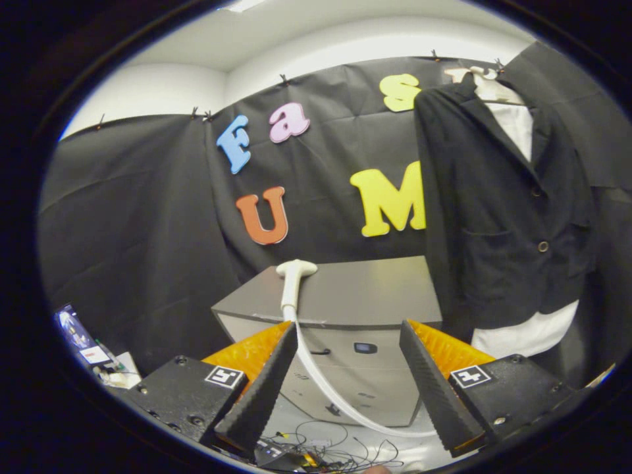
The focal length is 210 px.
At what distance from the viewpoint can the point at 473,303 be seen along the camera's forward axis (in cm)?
34.1

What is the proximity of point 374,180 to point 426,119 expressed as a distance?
0.461 metres

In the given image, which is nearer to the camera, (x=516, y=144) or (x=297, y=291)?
(x=516, y=144)

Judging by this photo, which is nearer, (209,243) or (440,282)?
(440,282)

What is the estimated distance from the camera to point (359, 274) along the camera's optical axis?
54.7 centimetres

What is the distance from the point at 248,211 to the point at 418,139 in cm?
89.4

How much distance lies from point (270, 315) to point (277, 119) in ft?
3.150

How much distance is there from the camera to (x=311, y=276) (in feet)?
1.961

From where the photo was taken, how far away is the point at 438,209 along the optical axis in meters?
0.396

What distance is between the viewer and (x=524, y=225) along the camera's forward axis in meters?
0.247

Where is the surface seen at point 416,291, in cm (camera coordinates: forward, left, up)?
(38.9, -20.4, -13.2)

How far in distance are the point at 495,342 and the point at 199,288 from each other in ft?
4.138

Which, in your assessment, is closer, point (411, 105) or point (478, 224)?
point (478, 224)

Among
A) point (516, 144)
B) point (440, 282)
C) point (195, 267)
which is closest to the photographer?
point (516, 144)

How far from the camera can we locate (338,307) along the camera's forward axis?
389 mm

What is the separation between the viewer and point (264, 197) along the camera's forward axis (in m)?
1.006

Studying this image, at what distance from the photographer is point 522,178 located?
23.0cm

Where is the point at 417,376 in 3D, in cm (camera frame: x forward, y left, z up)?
(8.3, -5.2, -9.2)

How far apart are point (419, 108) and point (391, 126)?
0.435 metres

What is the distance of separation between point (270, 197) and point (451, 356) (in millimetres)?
1000

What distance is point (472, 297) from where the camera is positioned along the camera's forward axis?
0.345 meters

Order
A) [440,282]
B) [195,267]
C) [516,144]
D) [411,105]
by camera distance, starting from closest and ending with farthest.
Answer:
[516,144] → [440,282] → [411,105] → [195,267]

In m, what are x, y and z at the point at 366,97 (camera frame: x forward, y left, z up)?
(0.721, -0.184, 0.717)
